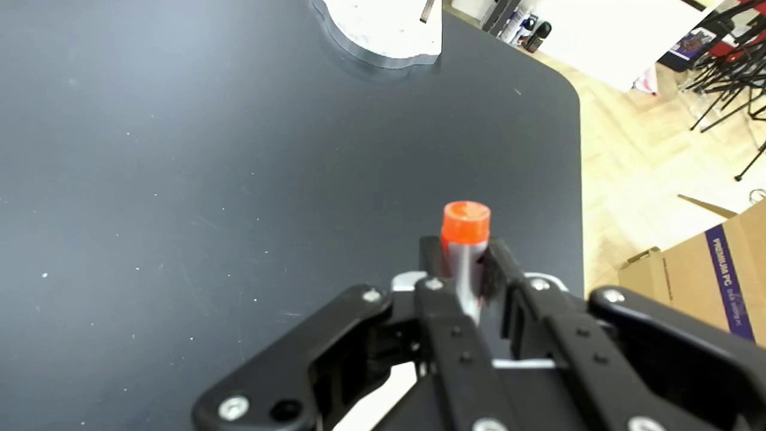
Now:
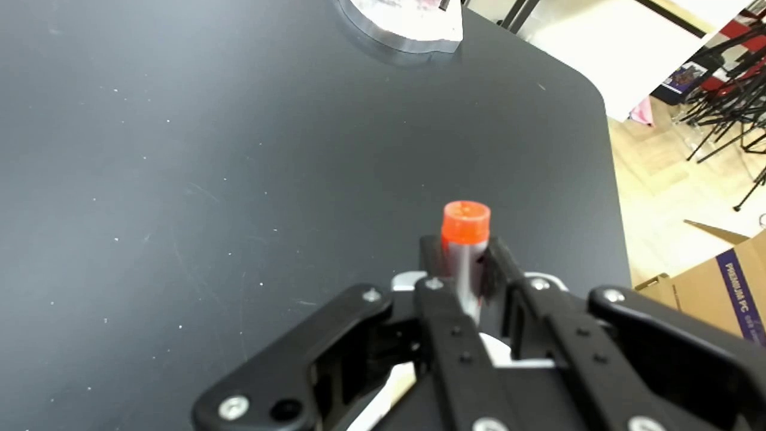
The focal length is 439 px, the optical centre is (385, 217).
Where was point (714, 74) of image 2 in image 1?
[724, 39]
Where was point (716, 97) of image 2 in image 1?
[726, 62]
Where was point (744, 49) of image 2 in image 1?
[756, 12]
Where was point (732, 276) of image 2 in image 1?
[718, 251]
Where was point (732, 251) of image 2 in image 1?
[720, 227]
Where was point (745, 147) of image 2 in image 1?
[753, 114]
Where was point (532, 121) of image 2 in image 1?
[506, 128]
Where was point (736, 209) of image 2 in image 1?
[737, 179]
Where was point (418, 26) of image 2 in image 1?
[398, 43]
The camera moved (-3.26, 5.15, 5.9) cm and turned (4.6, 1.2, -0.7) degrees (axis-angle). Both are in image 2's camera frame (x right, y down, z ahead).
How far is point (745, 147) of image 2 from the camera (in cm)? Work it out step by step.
In image 1: (753, 114)
Lens distortion: small
Corrected for the turn = (753, 114) rotated by (-4.6, -1.2, 0.7) degrees = (733, 156)
Shift in x = 733 - 745 = -12 px
Pixels from centre = 733 - 385 = 348 px
Depth = (focal length × move right - pixels from centre × move ahead) / shift = (439 × (-3.26) - 348 × 5.9) / (-12) = (-1431.14 - 2053.2) / (-12) = -3484.34 / (-12) = 290.4 cm
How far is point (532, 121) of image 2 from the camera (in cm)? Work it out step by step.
In image 1: (506, 128)
Lens distortion: small
Corrected for the turn = (506, 128) rotated by (-4.6, -1.2, 0.7) degrees = (496, 166)
Shift in y = 166 - 121 = 45 px
Pixels from centre = 166 - 217 = -51 px
Depth = (focal length × move down - pixels from centre × move ahead) / shift = (439 × 5.15 - (-51) × 5.9) / 45 = (2260.85 - (-300.9)) / 45 = 2561.75 / 45 = 56.9 cm
